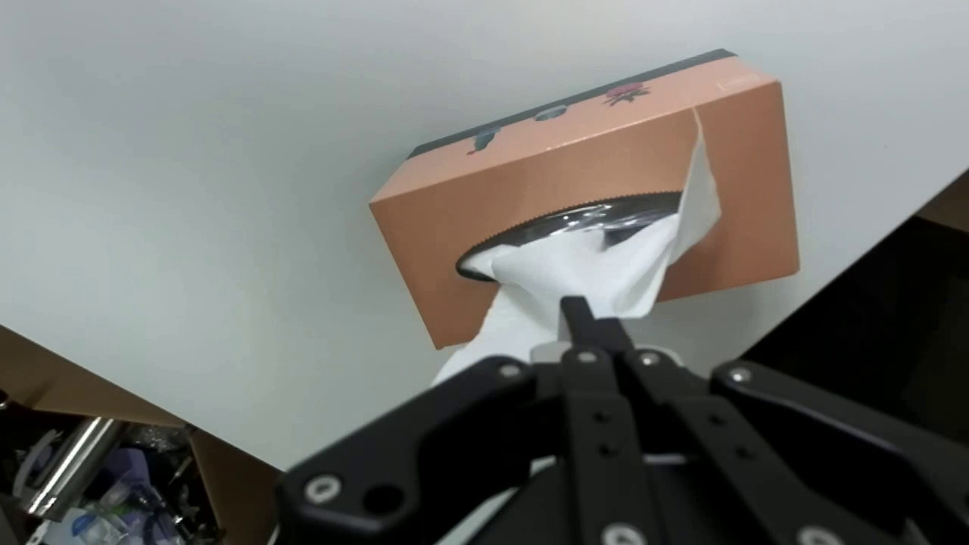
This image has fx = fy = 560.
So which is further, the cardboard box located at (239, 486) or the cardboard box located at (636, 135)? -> the cardboard box located at (239, 486)
